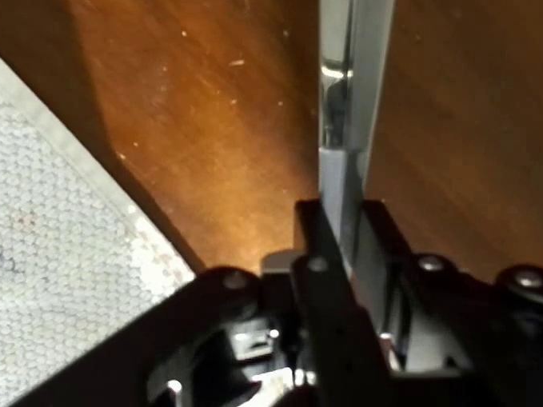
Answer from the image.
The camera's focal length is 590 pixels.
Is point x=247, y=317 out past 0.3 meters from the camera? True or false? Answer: False.
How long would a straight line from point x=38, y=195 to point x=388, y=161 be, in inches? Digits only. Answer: 5.1
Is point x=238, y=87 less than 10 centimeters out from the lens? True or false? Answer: False.
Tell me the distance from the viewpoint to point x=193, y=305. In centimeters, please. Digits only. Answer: 11.2
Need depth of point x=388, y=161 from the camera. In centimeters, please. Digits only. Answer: 21.5
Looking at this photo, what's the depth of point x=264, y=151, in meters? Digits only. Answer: 0.211
